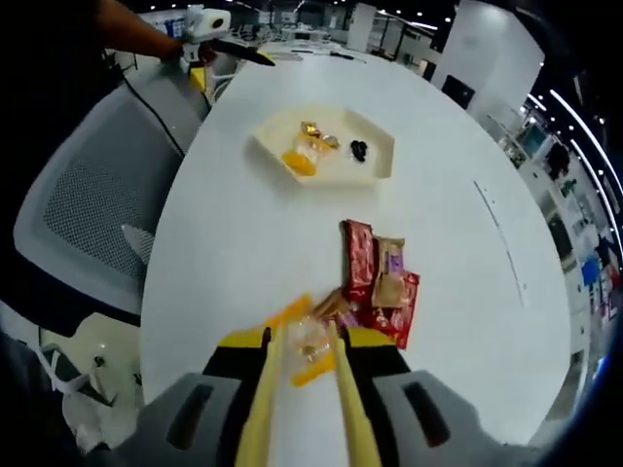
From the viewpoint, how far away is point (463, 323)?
18.4 centimetres

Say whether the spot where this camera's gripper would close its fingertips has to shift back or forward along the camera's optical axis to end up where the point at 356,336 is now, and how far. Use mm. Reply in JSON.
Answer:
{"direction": "back", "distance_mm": 34}

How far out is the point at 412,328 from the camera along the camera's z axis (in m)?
0.179

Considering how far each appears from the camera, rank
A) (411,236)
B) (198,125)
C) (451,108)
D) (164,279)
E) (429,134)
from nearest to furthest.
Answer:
(164,279)
(411,236)
(198,125)
(429,134)
(451,108)

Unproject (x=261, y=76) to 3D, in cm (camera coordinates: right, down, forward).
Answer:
(-14.1, -49.5, 46.6)

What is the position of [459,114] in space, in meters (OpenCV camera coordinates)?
(0.750, -0.616, 0.658)

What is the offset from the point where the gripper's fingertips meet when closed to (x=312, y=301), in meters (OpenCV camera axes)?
(-0.007, 0.002, 0.055)

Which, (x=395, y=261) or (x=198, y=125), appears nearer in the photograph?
(x=395, y=261)

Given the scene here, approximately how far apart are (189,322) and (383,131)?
374 mm

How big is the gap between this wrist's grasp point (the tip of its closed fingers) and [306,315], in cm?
5.1

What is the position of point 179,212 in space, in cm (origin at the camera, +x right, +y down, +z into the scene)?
(-15.3, -3.2, 21.0)

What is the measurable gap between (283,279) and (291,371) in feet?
0.280

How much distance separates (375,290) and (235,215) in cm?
16.5

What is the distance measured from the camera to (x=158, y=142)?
23.5 cm

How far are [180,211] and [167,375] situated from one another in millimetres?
182

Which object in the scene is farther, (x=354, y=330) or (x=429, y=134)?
(x=429, y=134)

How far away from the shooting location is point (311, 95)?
40.4 centimetres

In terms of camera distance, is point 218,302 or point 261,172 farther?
point 261,172

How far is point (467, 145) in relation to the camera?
44.5cm

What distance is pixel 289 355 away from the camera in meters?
0.155

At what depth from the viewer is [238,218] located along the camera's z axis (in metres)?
0.216

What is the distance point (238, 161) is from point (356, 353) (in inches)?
10.59

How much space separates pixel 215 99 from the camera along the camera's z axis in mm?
1100

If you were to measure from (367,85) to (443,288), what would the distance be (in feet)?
2.184

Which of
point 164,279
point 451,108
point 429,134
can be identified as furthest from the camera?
point 451,108

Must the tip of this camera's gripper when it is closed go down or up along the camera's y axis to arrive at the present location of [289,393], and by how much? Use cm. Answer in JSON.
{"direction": "down", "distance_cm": 7.7}

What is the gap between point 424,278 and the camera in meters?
0.208
